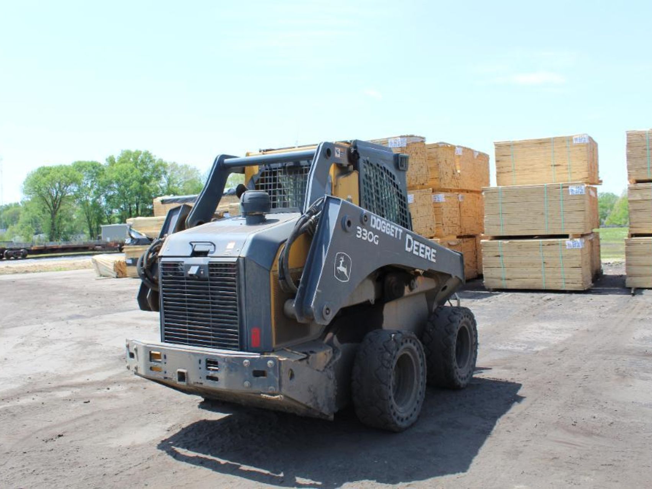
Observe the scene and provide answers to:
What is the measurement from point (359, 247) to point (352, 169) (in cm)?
107

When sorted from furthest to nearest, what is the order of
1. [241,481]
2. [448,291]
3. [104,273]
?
1. [104,273]
2. [448,291]
3. [241,481]

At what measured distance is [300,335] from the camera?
4.97 metres

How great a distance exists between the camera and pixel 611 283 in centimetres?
1531

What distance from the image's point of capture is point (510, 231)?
14.3 meters

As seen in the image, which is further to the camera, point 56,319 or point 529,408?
point 56,319

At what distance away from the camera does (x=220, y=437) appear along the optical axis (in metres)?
5.47

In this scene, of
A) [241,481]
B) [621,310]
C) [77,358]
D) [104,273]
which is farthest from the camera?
[104,273]

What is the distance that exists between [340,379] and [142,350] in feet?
5.35

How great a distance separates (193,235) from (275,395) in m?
1.54

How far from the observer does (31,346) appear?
10154 mm

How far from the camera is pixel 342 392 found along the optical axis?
5200mm

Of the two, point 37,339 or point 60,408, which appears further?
point 37,339

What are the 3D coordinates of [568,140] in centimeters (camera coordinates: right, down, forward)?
(548, -235, 1413)

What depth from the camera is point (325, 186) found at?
5355mm

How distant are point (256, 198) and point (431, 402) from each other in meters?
2.79

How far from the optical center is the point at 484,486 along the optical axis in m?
4.24

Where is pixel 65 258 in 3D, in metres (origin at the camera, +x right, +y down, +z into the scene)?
(-18.65, 0.98, 44.58)

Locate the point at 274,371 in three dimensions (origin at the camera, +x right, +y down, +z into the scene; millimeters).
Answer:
(-360, 883, 4355)

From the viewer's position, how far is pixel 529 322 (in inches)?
424

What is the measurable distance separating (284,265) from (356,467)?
1.59 m

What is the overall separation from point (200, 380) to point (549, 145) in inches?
466

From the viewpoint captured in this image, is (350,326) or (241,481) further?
(350,326)
